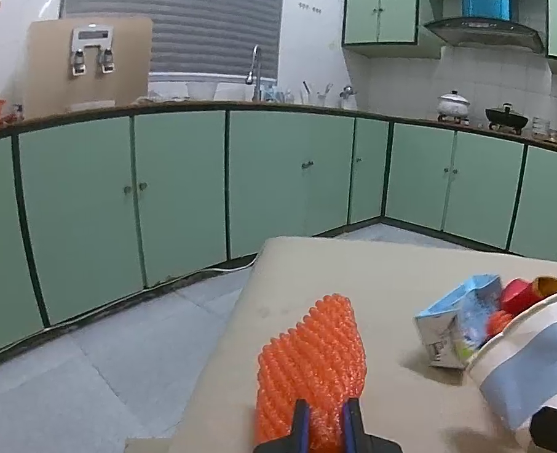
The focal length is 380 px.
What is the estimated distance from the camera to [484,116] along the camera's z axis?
2.425 m

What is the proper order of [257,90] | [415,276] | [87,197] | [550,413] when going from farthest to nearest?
[257,90] > [87,197] > [415,276] > [550,413]

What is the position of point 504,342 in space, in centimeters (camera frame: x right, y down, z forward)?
(12.7, 6.0, 17.7)

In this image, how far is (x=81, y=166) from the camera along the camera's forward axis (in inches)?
46.59

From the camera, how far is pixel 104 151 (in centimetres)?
123.3

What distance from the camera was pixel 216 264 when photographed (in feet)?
5.602

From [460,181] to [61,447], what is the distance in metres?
2.399

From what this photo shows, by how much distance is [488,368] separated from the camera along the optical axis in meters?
0.178

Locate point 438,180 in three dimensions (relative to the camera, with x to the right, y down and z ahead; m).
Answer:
(1.019, -0.334, 2.304)

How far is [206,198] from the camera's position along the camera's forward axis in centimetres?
159.0

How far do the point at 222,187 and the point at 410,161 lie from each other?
139.1 centimetres

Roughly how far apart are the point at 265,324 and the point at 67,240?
112.4 cm

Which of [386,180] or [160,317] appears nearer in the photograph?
[160,317]

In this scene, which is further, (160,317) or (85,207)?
(160,317)

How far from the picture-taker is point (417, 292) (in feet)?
1.355

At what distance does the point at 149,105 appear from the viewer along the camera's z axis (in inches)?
51.84

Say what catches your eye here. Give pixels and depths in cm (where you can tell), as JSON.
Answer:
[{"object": "beige table", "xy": [325, 276], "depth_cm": 45.0}, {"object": "soft mesh fruit sleeve", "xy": [310, 367]}, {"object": "flattened blue carton", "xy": [455, 324], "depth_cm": 25.4}]

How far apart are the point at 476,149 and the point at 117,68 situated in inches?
78.30
